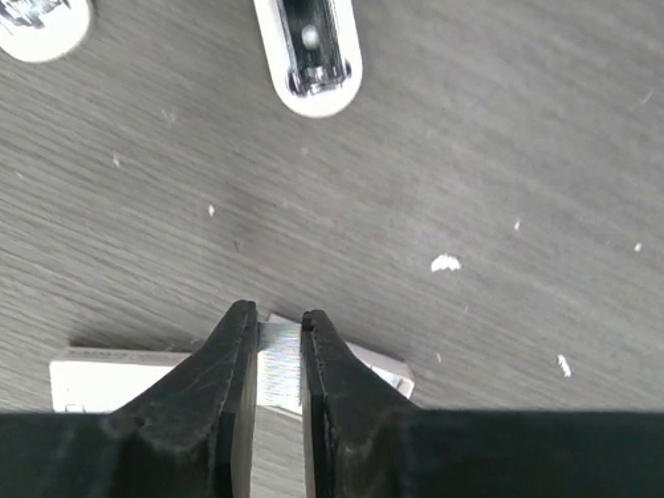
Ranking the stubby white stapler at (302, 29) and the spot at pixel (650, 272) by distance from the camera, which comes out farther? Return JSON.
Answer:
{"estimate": "spot at pixel (650, 272)"}
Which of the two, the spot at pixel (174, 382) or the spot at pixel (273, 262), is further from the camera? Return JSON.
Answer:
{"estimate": "spot at pixel (273, 262)"}
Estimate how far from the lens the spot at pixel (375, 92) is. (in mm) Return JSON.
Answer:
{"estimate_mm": 183}
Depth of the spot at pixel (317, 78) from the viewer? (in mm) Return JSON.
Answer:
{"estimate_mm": 171}
